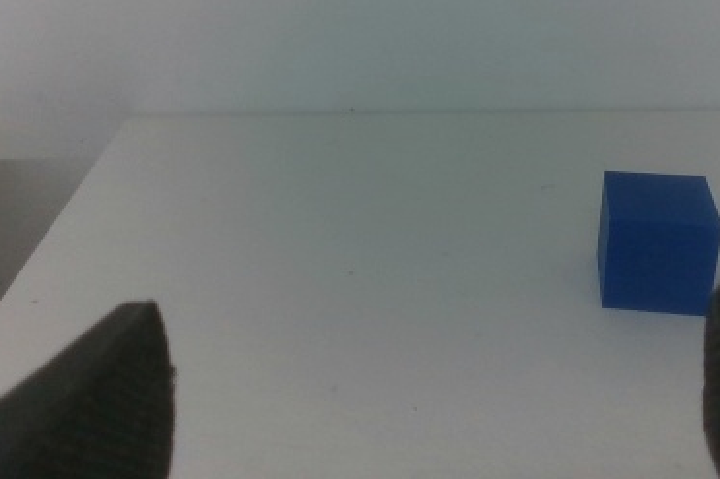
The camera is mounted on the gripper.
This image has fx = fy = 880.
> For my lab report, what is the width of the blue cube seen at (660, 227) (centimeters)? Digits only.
5.3
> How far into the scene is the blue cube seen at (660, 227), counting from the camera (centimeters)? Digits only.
40.6
